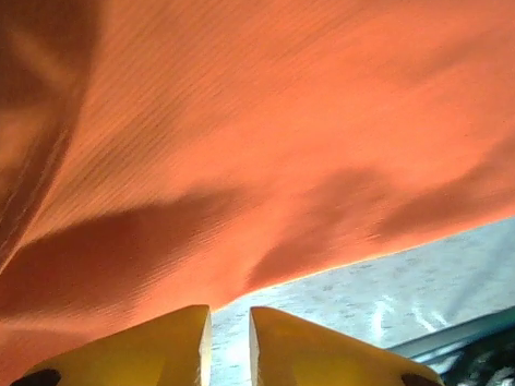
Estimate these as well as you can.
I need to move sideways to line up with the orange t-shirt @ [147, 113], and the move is 2.0 cm to the left.
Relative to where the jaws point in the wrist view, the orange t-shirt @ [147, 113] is 3.8 cm up.
